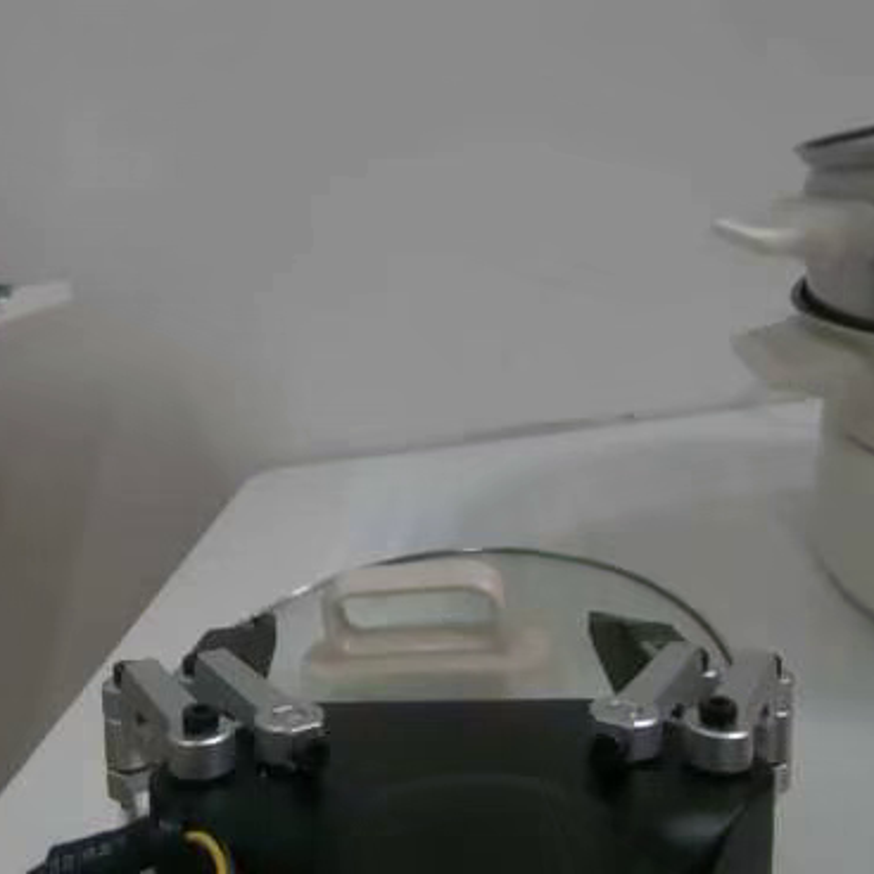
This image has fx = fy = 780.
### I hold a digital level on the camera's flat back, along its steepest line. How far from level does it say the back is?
72 degrees

